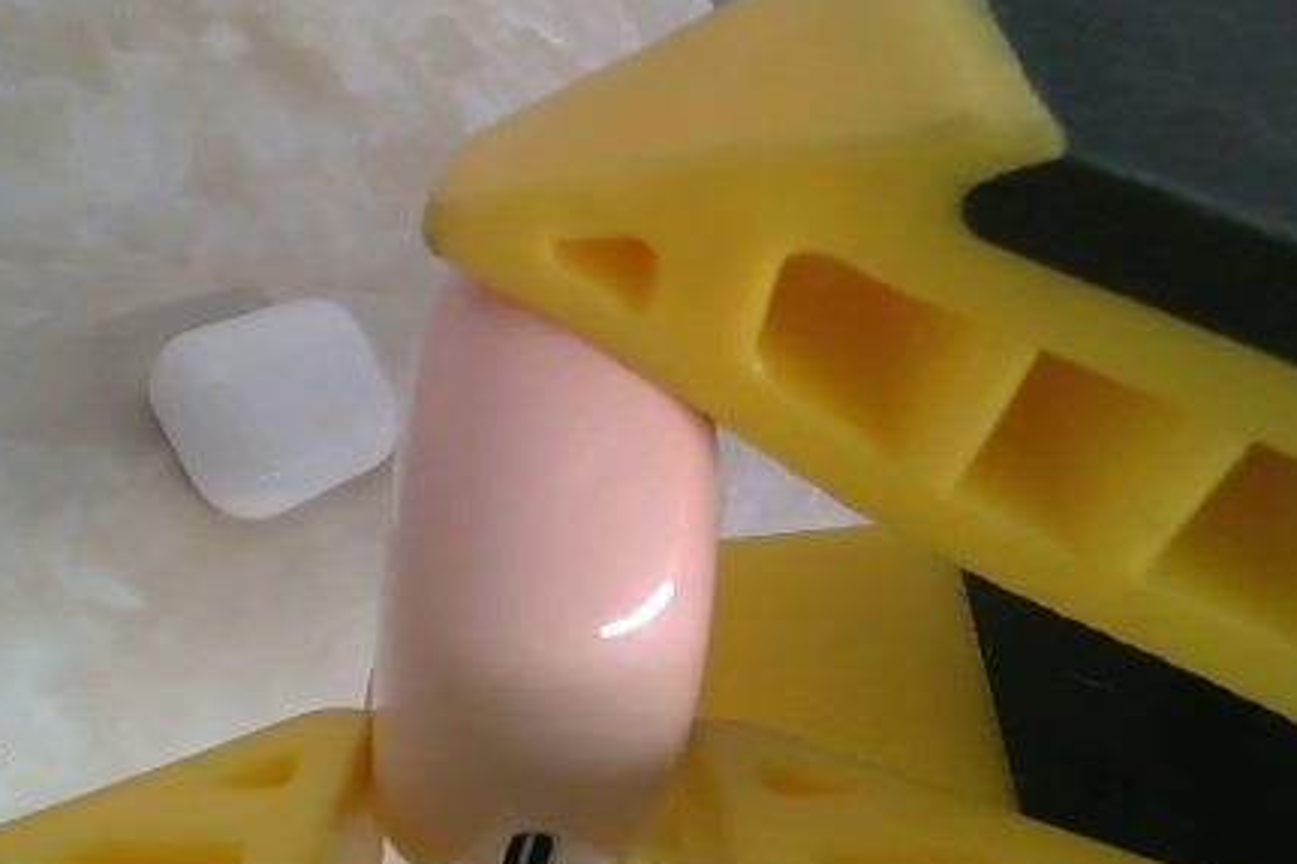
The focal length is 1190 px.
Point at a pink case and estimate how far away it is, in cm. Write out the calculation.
Pixel: (540, 573)
Edge pixels: (385, 572), (710, 617)
Size in pixels = sqrt((710 - 385)**2 + (617 - 572)**2) = 328 px
Real size ~ 2.1 cm
Distance from the camera = focal length * real size / size in pixels = 1190 * 2.1 / 328 = 7.6 cm
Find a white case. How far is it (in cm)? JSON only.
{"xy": [275, 404], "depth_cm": 25.9}
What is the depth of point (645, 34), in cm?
54.6
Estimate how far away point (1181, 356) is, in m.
0.06
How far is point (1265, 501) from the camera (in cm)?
6.4
